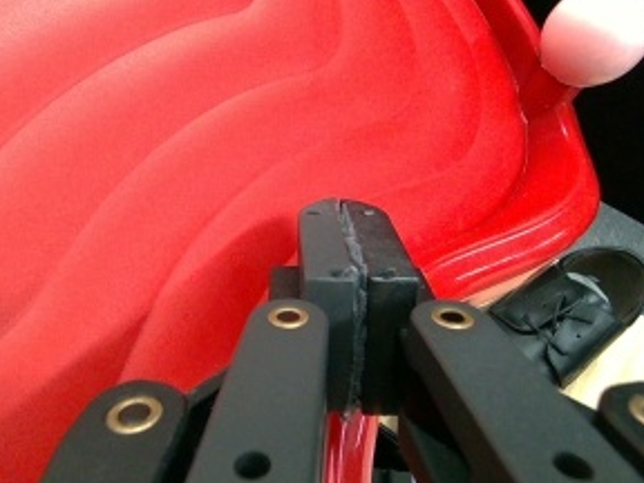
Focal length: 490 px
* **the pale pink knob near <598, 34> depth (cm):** 15.1
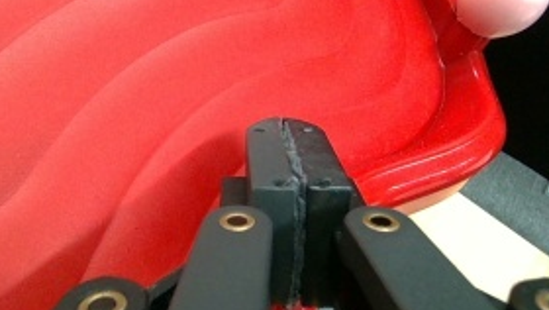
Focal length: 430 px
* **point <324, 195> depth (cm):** 8.0
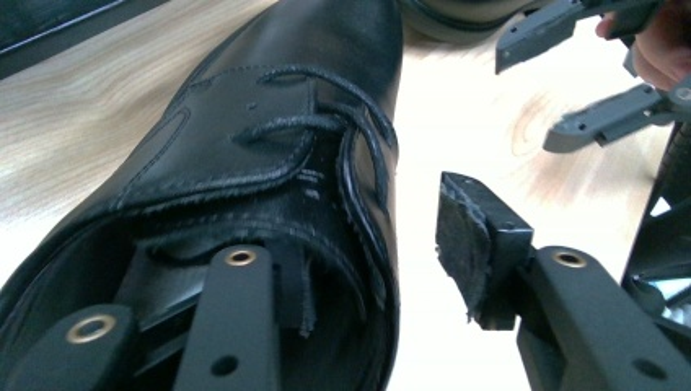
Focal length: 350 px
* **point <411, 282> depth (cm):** 19.6
